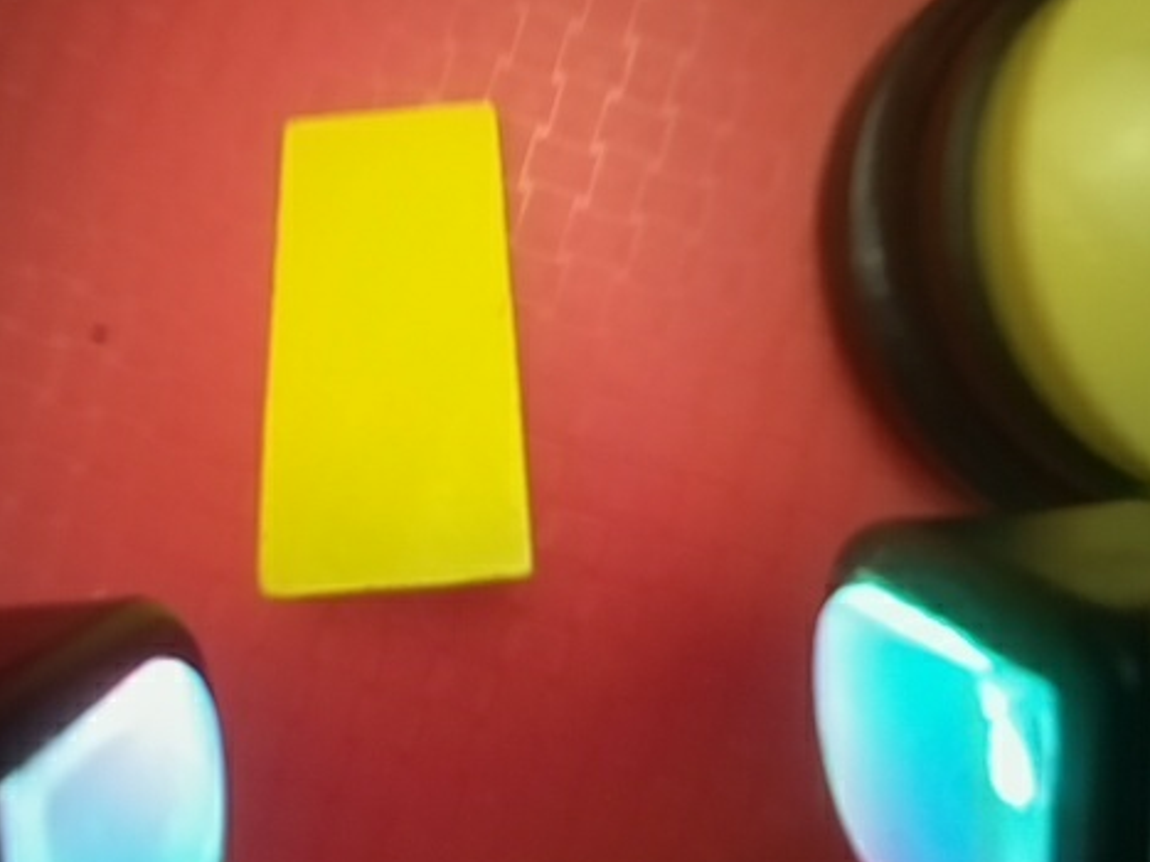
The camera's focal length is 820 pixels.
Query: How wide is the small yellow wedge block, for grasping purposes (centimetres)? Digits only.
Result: 3.0
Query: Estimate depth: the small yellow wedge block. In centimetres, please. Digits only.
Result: 9.2
